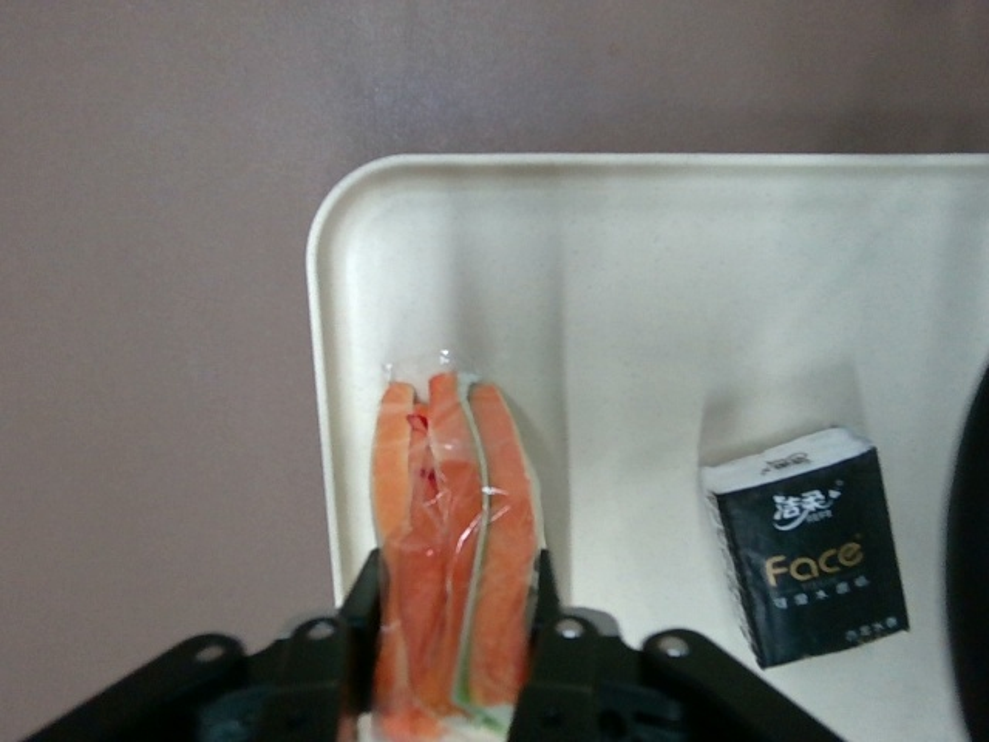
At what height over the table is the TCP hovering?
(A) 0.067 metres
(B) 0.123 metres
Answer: A
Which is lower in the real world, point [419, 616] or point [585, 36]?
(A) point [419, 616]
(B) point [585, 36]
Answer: B
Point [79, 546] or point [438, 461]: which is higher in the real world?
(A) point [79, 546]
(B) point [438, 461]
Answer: B
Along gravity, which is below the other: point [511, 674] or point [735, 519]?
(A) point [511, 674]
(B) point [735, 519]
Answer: B
